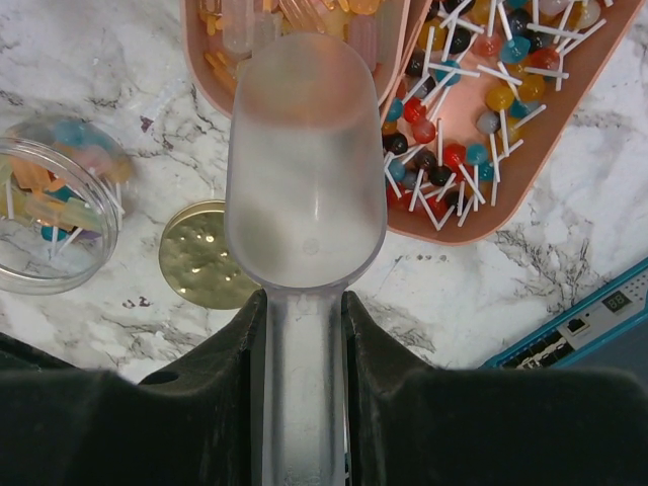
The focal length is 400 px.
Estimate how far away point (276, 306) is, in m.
0.13
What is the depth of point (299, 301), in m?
0.13
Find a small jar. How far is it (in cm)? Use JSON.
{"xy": [66, 174], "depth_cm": 21.1}
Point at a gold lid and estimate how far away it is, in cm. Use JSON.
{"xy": [198, 268], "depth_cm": 27.7}
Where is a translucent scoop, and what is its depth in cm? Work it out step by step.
Position in the image: (307, 212)
Opposite edges: (236, 259), (373, 259)
Size in pixels = 373 - 236 = 137 px
Physical size ≈ 4.7 cm
Distance = focal length * physical size / size in pixels = 400 * 4.7 / 137 = 13.7 cm
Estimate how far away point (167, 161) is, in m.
0.25
